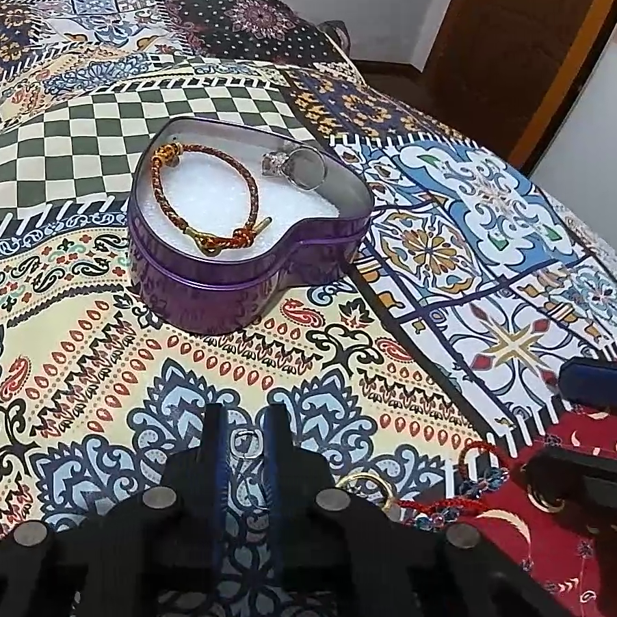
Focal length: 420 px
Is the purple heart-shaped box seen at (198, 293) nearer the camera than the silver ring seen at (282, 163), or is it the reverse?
the purple heart-shaped box
